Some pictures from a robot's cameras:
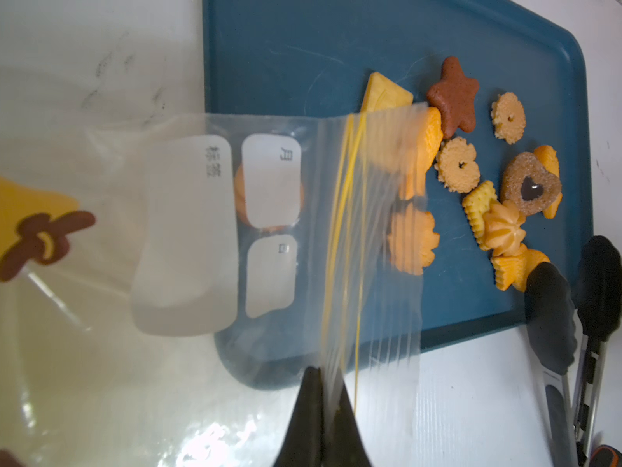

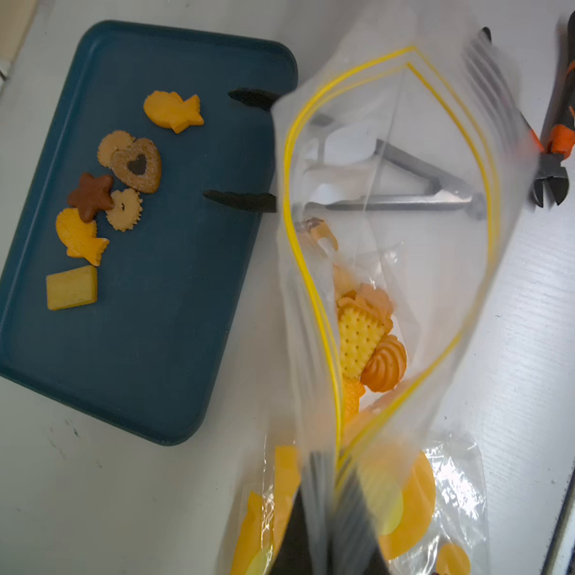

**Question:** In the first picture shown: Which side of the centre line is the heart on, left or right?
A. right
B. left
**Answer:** A

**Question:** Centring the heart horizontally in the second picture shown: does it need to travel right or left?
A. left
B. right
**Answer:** B

